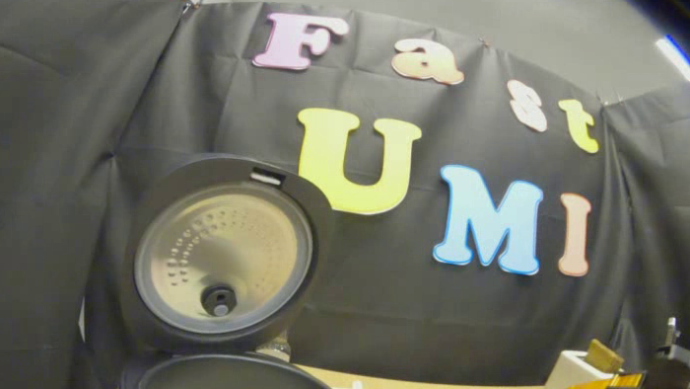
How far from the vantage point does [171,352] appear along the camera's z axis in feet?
0.973

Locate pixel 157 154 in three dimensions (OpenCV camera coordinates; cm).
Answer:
(-53.0, -15.5, 79.3)

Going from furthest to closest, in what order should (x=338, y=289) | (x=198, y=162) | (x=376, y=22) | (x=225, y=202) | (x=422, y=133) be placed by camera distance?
1. (x=376, y=22)
2. (x=422, y=133)
3. (x=338, y=289)
4. (x=225, y=202)
5. (x=198, y=162)

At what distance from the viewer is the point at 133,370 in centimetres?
22.1

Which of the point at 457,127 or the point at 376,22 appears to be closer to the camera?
the point at 457,127

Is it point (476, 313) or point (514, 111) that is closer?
point (476, 313)

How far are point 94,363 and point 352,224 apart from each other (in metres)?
0.912

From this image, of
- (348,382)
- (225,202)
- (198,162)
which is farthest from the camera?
(348,382)

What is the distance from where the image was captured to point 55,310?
1.509 ft

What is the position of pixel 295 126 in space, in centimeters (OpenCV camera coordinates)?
(-14.0, -23.4, 92.4)

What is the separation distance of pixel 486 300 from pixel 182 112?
1133mm

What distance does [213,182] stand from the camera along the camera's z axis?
0.932 ft

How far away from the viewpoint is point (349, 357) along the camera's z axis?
29.67 inches

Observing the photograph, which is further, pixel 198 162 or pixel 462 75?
pixel 462 75

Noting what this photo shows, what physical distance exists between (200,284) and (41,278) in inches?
21.10

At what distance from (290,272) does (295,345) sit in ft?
1.577

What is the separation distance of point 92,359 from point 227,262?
0.768 metres

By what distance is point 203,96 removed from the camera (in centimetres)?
90.7

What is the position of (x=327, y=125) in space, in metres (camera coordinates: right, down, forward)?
(-0.044, -0.235, 0.932)

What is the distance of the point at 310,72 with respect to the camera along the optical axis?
39.31 inches

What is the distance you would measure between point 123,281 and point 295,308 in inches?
9.35

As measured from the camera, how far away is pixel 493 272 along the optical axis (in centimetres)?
87.7

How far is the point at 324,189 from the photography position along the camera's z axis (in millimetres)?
862
